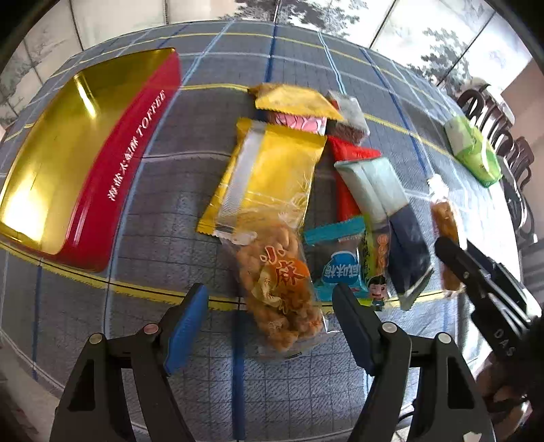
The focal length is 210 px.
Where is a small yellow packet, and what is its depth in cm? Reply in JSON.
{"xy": [265, 184], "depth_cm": 14.0}
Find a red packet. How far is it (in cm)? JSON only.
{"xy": [344, 151], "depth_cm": 17.1}
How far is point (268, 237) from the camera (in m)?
0.126
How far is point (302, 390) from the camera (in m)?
0.115
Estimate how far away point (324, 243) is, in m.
0.138
